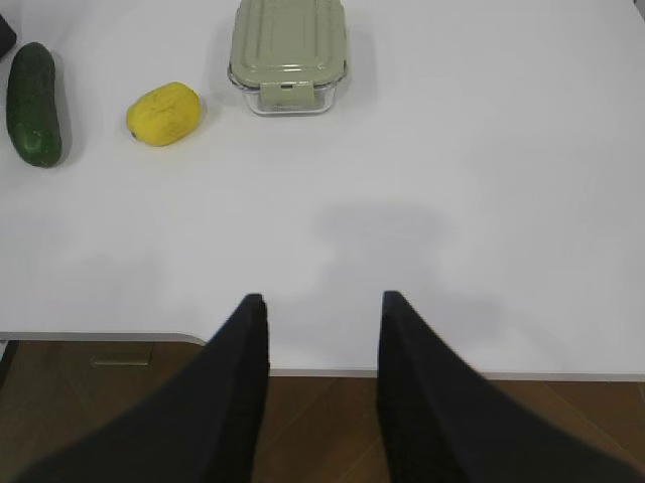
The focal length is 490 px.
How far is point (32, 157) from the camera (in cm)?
42.2
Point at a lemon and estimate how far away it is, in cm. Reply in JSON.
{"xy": [164, 115], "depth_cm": 43.1}
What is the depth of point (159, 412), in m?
0.072
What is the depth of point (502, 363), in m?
0.337
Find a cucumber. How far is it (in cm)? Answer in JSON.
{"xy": [32, 118], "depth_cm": 43.2}
